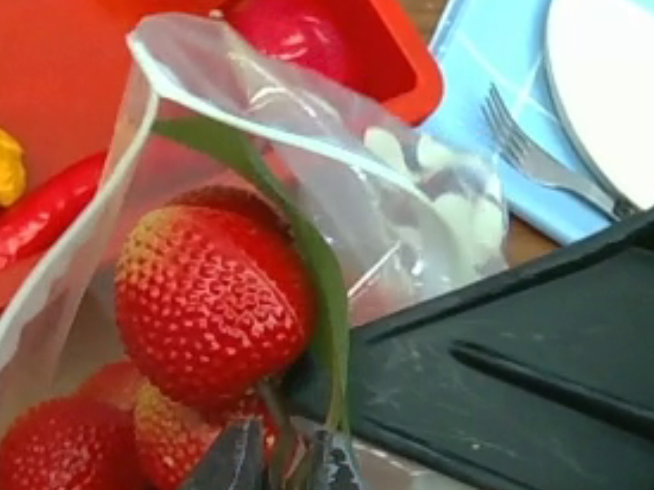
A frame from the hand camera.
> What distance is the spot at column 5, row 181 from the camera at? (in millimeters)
Looks like 383 millimeters.
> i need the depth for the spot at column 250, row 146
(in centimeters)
Roughly 17.1 centimeters from the viewpoint.
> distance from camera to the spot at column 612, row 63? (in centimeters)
56.2 centimeters.
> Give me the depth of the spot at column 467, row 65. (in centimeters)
The spot at column 467, row 65 sits about 52.4 centimeters away.
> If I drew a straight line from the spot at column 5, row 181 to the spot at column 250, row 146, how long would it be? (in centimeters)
approx 24.3 centimeters
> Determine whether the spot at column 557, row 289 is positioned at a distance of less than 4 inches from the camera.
no
